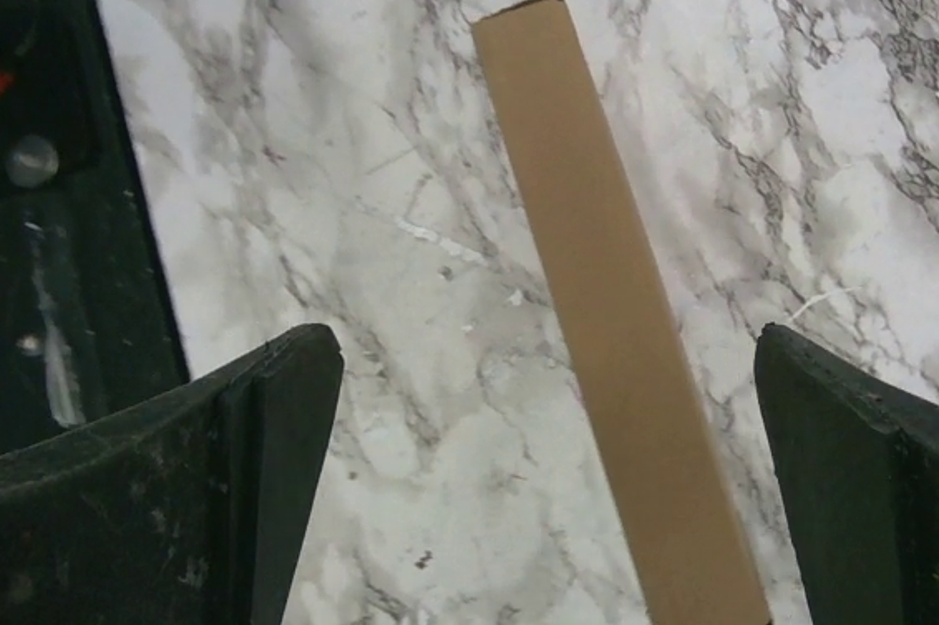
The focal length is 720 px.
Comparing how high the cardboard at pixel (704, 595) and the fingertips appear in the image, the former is lower.
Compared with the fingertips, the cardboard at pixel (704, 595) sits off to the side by 0.042 meters to the right.
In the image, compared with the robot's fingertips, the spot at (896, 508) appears lower.
